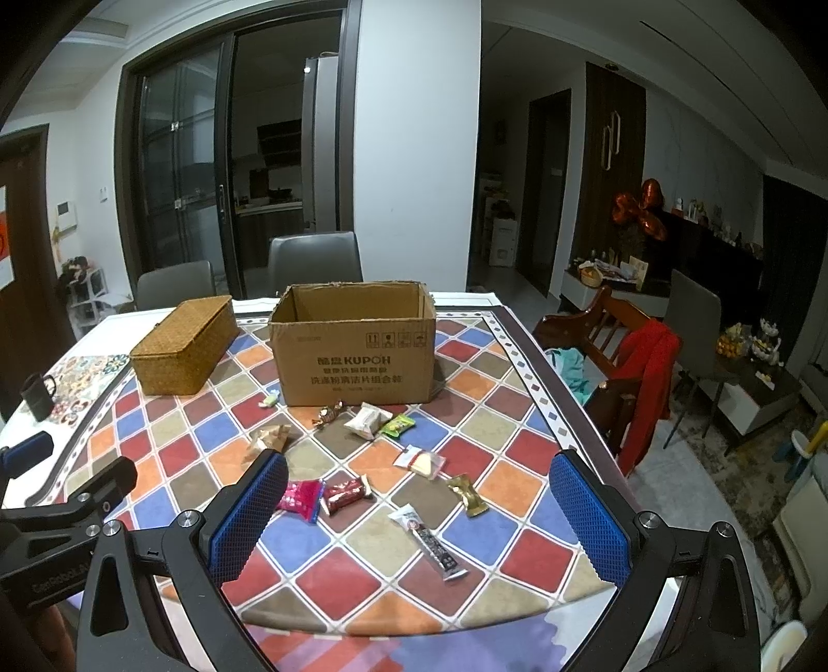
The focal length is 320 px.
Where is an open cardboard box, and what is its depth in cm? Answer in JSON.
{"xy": [357, 341], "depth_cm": 42.3}
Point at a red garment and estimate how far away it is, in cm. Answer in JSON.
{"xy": [647, 372], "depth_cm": 61.5}
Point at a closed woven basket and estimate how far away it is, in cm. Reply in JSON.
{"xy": [181, 344], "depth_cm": 45.6}
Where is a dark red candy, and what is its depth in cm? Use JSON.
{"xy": [344, 494], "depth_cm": 33.5}
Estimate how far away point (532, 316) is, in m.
2.54
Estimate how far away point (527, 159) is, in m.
2.91
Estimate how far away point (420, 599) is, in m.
0.24
